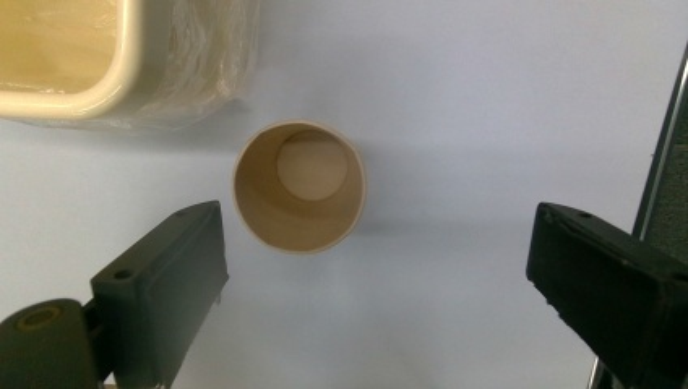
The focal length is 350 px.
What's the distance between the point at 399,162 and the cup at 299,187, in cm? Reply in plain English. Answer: The vector from the point at 399,162 to the cup at 299,187 has a length of 7.7 cm.
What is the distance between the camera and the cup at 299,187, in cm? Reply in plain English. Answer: As far as I can tell, the cup at 299,187 is 26.5 cm from the camera.
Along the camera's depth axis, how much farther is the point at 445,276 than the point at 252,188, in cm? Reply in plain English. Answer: The camera's distance to the point at 445,276 is greater than its distance to the point at 252,188 by 6.9 cm.
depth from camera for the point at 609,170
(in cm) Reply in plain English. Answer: In this image, the depth of the point at 609,170 is roughly 26.2 cm.
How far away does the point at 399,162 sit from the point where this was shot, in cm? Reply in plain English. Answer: From where the picture was taken, the point at 399,162 is about 26.3 cm away.
